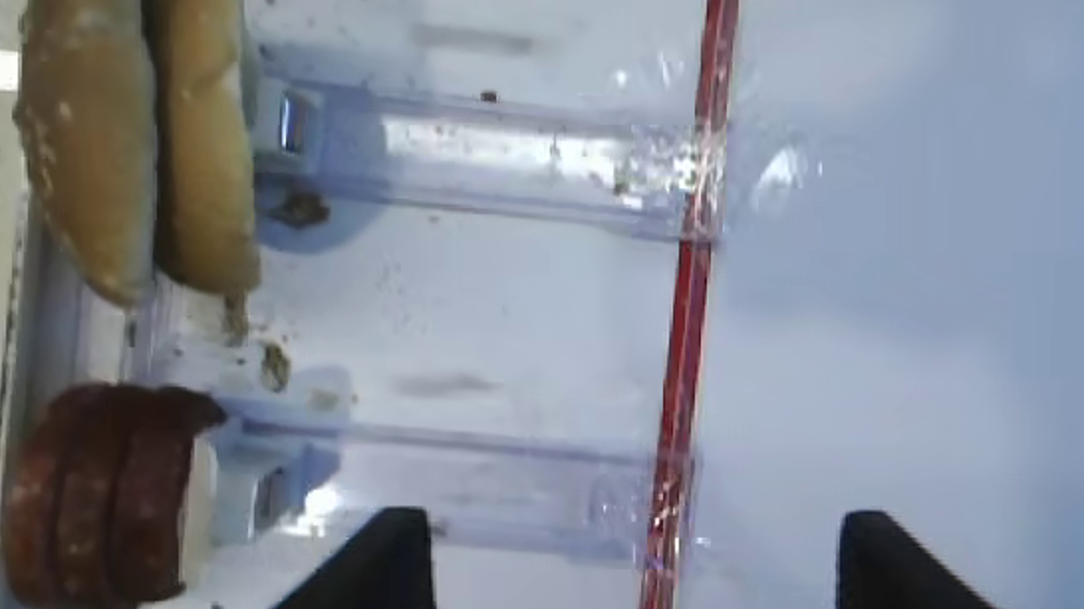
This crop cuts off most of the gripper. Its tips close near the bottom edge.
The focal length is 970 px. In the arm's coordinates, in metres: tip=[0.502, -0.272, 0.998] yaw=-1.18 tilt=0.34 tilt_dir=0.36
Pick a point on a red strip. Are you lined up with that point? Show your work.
Red strip: at (685, 326)
Where the gripper would land: (625, 396)
Gap right in the image ~ 0.020 m
Gap up in the image ~ 0.022 m
Image right, in the arm's axes = (cos(yaw), sin(yaw)) = (cos(-1.18), sin(-1.18)) = (0.381, -0.925)
Image up, in the arm's axes = (-sin(yaw), cos(yaw)) = (0.925, 0.381)
Move = gap right * image right + gap up * image up = 0.020 * (0.381, -0.925) + 0.022 * (0.925, 0.381) = (0.028, -0.010) m
Goal = tip + move = (0.502, -0.272) + (0.028, -0.010) = (0.530, -0.282) m
Distance to move = sqrt(0.028**2 + (-0.010)**2) = 0.030 m
Lined up (within 0.02 m)? 0.030 >= 0.02, so no
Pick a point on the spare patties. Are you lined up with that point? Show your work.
Spare patties: at (94, 496)
Where the gripper would land: (625, 396)
Gap right in the image ~ -0.131 m
Gap up in the image ~ -0.017 m
Image right, in the arm's axes = (cos(yaw), sin(yaw)) = (cos(-1.18), sin(-1.18)) = (0.381, -0.925)
Image up, in the arm's axes = (-sin(yaw), cos(yaw)) = (0.925, 0.381)
Move = gap right * image right + gap up * image up = -0.131 * (0.381, -0.925) + (-0.017) * (0.925, 0.381) = (-0.066, 0.115) m
Goal = tip + move = (0.502, -0.272) + (-0.066, 0.115) = (0.436, -0.157) m
Distance to move = sqrt((-0.066)**2 + 0.115**2) = 0.133 m
Lined up (within 0.02 m)? 0.133 >= 0.02, so no
